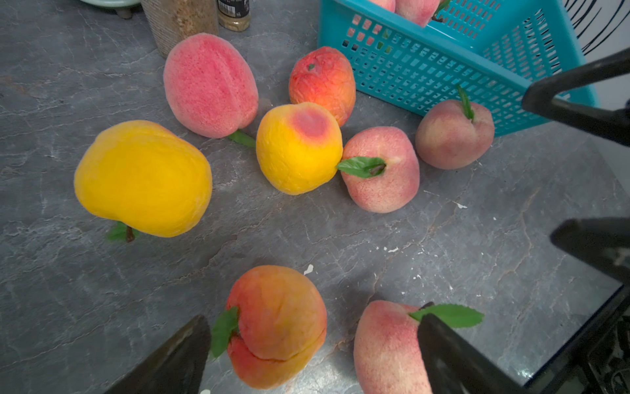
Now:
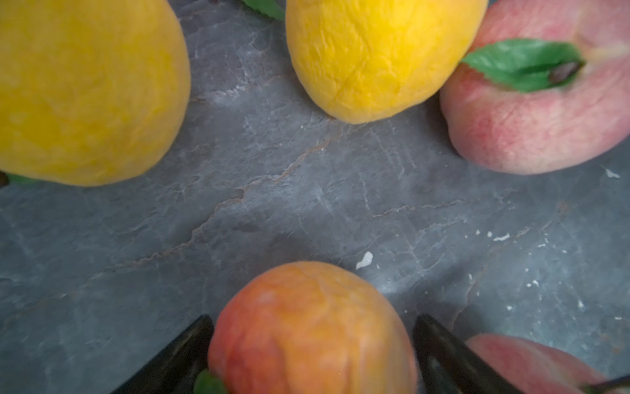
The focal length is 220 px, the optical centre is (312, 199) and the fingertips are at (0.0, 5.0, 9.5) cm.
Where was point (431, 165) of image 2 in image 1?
[345, 211]
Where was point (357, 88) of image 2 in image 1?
[289, 182]
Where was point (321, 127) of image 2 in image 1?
[279, 196]
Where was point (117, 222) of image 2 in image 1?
[168, 258]
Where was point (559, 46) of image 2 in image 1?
[374, 159]
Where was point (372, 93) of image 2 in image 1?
[297, 184]
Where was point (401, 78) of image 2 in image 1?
[307, 178]
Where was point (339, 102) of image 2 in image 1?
[283, 187]
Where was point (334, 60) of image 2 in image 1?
[278, 172]
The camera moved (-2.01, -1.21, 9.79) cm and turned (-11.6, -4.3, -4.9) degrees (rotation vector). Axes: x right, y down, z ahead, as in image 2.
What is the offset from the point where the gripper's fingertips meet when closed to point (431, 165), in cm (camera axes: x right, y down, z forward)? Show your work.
Match in image 1: (345, 211)
Lens distortion: small
Corrected for the turn = (345, 211) rotated by (11.6, 4.3, 4.9) degrees = (363, 170)
Parallax in x = 363 - 431 = -68 px
Pixels from centre = 363 - 312 = 51 px
Depth = (focal length × move right - pixels from centre × move ahead) / parallax = (220 × (-2.01) - 51 × 9.79) / (-68) = (-442.2 - 499.29) / (-68) = -941.49 / (-68) = 13.8 cm
Right of the camera = (x - centre x) × depth / focal length = (431 - 312) × 13.8 / 220 = 7.5 cm
Down from the camera = (y - centre y) × depth / focal length = (165 - 199) × 13.8 / 220 = -2.1 cm
From the fingertips = (right, down, depth) - fingertips = (7.5, -2.1, 13.8) - (0.0, 5.0, 9.5) = (7.5, -7.1, 4.3) cm
Between the fingers? no
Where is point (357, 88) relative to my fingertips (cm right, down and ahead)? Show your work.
Match in image 1: (289, 182)
Lens distortion: small
Corrected for the turn = (289, 182) rotated by (11.6, 4.3, 4.9) degrees = (309, 135)
Parallax in x = 309 - 357 = -48 px
Pixels from centre = 309 - 312 = -3 px
Depth = (focal length × move right - pixels from centre × move ahead) / parallax = (220 × (-2.01) - (-3) × 9.79) / (-48) = (-442.2 - (-29.37)) / (-48) = -412.83 / (-48) = 8.6 cm
Right of the camera ≈ 1.7 cm
Down from the camera ≈ -4.0 cm
From the fingertips = (right, down, depth) - fingertips = (1.7, -4.0, 8.6) - (0.0, 5.0, 9.5) = (1.7, -9.0, -0.9) cm
Between the fingers? no
